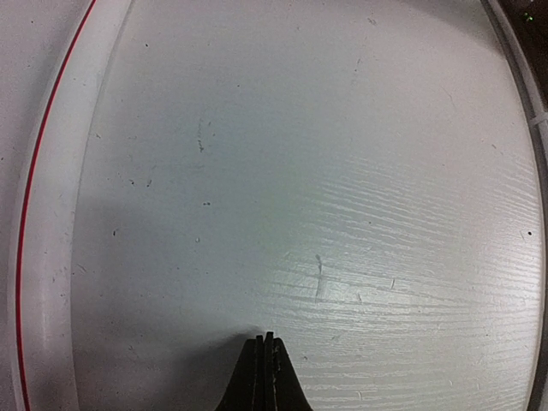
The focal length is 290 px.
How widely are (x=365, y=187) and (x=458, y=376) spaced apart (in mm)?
101

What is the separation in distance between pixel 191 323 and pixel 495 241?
0.488 feet

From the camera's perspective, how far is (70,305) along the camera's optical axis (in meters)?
0.092

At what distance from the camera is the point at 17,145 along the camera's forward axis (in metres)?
0.109

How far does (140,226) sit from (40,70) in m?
0.120

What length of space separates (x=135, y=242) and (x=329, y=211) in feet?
0.250

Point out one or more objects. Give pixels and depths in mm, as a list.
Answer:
- bench (342, 172): 119 mm

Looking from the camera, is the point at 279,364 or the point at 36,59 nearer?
the point at 279,364

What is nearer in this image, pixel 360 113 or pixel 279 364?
pixel 279 364

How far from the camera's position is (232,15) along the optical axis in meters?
0.142

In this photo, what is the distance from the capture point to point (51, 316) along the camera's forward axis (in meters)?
0.089

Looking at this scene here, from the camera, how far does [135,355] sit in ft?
0.296

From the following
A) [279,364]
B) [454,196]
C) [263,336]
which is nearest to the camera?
[279,364]

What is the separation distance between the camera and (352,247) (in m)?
0.110

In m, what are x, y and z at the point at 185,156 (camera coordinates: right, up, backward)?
(-0.033, 0.018, -0.115)

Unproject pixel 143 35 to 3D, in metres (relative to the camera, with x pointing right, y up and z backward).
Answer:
(-0.068, 0.090, -0.133)

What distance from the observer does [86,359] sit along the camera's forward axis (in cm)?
8.7

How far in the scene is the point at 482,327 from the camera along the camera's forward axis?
0.105 m
